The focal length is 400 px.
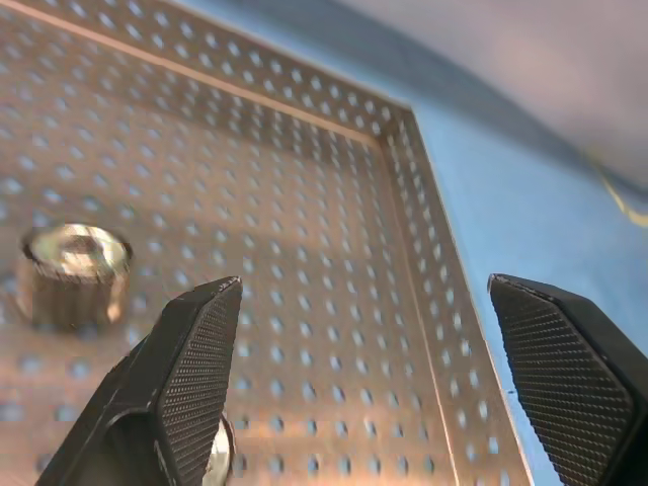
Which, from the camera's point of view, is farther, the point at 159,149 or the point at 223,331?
the point at 159,149

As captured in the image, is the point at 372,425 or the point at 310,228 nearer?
the point at 372,425

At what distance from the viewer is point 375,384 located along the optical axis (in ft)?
0.67

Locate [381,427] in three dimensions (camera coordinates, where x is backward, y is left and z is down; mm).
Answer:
(-193, -30, 88)

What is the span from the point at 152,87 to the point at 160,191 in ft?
0.28

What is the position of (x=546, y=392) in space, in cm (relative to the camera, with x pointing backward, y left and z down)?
(-7.7, -4.4, 2.9)

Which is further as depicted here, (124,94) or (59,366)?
(124,94)

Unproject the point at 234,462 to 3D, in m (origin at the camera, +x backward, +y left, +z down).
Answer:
(-0.153, 0.033, 0.084)

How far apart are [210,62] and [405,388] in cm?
24.9

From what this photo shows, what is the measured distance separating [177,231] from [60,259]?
60mm

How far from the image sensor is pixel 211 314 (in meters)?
0.08

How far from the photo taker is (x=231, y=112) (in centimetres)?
27.5

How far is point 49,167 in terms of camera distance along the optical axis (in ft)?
0.62

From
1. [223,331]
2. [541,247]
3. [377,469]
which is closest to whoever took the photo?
[223,331]

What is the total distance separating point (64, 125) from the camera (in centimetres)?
20.7

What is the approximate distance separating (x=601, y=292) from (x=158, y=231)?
418 mm

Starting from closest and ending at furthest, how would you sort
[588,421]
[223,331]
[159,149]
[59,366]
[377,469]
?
1. [588,421]
2. [223,331]
3. [59,366]
4. [377,469]
5. [159,149]

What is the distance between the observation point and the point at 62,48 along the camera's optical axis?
0.774ft

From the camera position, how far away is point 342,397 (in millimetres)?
193

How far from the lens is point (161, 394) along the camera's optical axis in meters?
0.06

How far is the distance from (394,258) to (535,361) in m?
0.19

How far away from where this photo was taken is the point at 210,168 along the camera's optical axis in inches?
9.39

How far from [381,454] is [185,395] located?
14.7 centimetres
